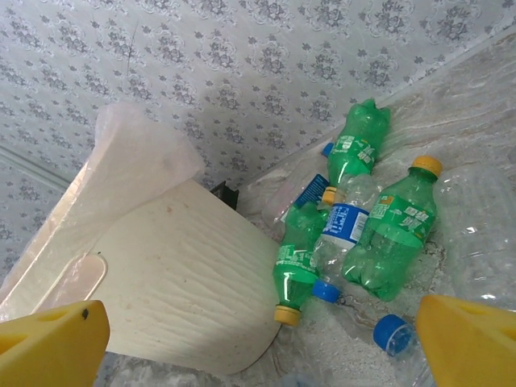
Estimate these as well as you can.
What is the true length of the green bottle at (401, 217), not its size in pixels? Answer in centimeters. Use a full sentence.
The actual length of the green bottle at (401, 217) is close to 15.8 centimeters.

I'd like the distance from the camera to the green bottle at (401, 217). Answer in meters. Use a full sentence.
From the viewpoint of this photo, the green bottle at (401, 217) is 0.311 meters away.

